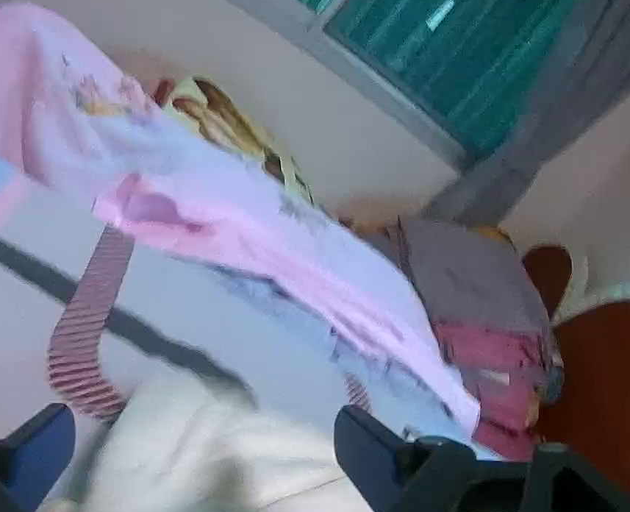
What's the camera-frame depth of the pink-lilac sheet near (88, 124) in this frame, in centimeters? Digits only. 62.0
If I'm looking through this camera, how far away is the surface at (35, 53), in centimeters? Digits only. 69.1
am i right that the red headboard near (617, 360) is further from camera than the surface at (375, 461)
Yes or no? Yes
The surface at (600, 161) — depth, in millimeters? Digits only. 1905
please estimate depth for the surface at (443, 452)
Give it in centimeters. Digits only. 10.2
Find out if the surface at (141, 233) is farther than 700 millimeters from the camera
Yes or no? No
